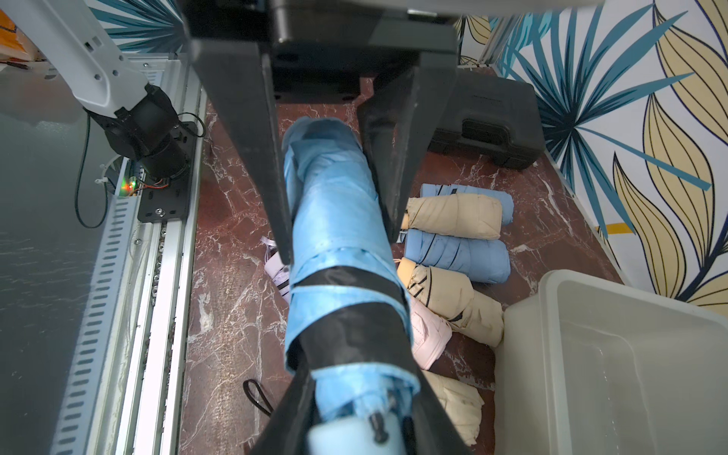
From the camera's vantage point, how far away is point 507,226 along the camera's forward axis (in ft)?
1.560

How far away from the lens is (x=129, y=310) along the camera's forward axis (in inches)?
14.11

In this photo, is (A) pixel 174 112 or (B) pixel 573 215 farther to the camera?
(B) pixel 573 215

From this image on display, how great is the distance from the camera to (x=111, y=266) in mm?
381

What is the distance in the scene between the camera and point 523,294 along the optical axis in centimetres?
42.2

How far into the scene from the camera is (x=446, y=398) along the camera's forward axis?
29.6 centimetres

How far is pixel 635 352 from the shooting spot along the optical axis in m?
0.344

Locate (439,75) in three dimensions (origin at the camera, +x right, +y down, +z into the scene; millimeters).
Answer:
(32, -54, 99)

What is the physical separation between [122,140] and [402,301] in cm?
43.3

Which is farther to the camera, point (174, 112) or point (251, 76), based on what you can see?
point (174, 112)

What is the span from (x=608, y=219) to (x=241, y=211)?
0.684m

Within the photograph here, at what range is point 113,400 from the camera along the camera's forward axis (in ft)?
1.035

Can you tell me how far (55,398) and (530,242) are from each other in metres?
0.719

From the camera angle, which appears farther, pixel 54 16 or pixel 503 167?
pixel 503 167

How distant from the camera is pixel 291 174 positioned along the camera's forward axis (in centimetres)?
11.7

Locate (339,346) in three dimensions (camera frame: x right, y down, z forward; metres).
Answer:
(-0.005, 0.030, 0.067)

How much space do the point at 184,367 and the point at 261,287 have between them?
134 mm

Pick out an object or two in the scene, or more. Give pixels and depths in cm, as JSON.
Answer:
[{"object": "blue umbrella", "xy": [334, 236], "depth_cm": 8.8}, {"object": "storage box", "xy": [552, 283], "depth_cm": 27.7}, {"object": "black case", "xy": [484, 126], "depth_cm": 50.4}]
